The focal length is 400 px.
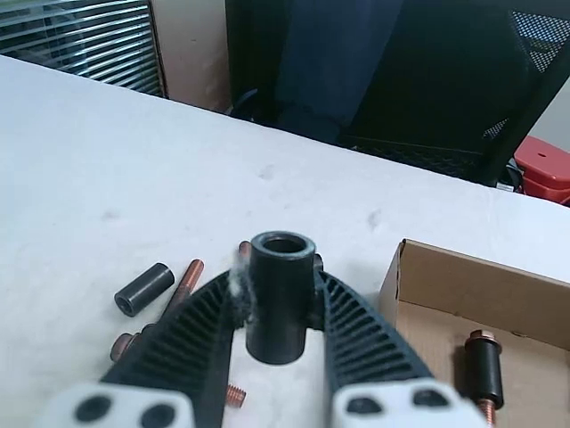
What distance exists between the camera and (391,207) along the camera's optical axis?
39.3 centimetres

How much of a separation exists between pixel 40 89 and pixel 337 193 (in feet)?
1.29

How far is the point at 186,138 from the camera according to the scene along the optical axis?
17.65 inches

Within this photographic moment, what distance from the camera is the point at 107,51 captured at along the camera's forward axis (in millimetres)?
1150

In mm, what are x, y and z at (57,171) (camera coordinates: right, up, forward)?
(-211, 39, 362)

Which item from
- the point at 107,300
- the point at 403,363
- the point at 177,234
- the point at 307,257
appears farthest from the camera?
the point at 177,234

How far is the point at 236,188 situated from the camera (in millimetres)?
381

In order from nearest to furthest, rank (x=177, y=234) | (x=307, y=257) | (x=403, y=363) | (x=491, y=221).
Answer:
(x=403, y=363), (x=307, y=257), (x=177, y=234), (x=491, y=221)

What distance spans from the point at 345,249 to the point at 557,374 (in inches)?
6.50

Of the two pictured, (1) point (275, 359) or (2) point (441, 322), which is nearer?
(1) point (275, 359)

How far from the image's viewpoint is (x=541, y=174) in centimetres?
130.0

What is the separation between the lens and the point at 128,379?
0.274ft

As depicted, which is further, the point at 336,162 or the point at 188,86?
the point at 188,86

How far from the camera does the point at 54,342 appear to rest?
0.23 meters

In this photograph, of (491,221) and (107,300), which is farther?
(491,221)

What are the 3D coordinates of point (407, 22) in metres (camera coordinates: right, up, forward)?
(0.157, 0.262, 0.552)

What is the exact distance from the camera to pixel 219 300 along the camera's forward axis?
0.11 m

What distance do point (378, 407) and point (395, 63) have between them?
609 mm

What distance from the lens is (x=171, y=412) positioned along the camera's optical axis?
0.240 feet

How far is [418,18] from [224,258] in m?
0.44

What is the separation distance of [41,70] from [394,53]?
0.49m

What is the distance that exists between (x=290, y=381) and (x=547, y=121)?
183.0 centimetres

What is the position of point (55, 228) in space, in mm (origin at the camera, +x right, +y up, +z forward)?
(-177, -11, 301)
